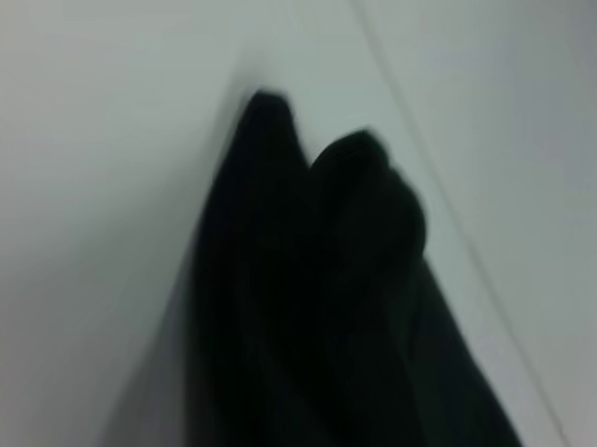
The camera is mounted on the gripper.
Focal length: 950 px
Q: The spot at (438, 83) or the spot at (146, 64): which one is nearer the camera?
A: spot at (146, 64)
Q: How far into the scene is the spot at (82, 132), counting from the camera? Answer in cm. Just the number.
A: 22.2
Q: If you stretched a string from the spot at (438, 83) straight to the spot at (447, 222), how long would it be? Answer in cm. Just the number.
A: 7.4
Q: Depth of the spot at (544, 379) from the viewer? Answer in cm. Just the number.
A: 54.6
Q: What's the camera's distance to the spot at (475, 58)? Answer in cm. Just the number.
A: 54.0
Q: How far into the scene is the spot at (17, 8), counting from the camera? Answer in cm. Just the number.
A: 20.9
